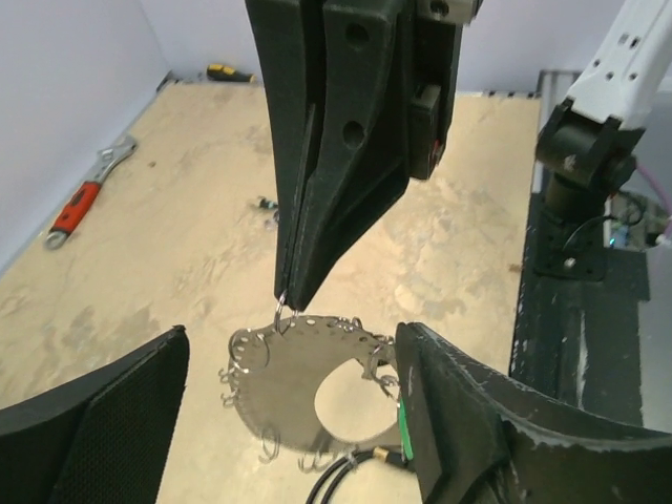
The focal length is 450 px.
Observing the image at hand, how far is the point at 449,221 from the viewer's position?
58.1cm

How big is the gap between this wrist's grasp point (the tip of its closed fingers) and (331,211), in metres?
0.05

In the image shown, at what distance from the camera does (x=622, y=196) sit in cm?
54.7

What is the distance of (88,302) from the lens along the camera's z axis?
1.939ft

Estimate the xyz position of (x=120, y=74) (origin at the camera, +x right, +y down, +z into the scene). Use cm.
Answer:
(-41.0, -33.7, 84.0)

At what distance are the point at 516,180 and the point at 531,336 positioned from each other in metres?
0.23

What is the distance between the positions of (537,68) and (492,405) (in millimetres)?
767

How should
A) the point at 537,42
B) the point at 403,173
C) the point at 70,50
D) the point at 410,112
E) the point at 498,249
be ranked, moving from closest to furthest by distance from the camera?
the point at 410,112 → the point at 403,173 → the point at 498,249 → the point at 537,42 → the point at 70,50

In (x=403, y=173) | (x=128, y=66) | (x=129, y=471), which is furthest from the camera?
(x=128, y=66)

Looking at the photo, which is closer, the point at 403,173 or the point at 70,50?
the point at 403,173

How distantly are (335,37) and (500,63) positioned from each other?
2.275 feet

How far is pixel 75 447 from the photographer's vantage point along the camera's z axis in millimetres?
75

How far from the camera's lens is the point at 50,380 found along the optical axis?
526mm

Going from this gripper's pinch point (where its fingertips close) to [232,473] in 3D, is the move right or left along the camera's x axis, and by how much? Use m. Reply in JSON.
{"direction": "left", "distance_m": 0.089}

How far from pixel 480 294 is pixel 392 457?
204 millimetres

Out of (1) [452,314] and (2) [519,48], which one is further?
(2) [519,48]

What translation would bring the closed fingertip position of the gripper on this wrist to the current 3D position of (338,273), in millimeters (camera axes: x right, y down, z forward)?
(15, 1, 410)

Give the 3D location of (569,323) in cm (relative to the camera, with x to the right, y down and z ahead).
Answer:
(24.0, 7.4, 46.7)

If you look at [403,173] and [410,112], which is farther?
[403,173]

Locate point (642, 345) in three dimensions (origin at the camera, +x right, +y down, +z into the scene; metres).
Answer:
(0.296, 0.091, 0.440)

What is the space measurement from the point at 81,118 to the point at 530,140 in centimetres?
74.0

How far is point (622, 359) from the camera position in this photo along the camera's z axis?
17.09 inches

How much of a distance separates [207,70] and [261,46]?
0.86m

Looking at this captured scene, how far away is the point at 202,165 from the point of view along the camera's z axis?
733 millimetres

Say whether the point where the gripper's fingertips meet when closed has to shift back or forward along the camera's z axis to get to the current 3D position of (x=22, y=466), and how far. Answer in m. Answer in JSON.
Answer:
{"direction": "back", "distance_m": 0.087}

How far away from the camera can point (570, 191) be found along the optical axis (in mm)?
482

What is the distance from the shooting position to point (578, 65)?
0.70 metres
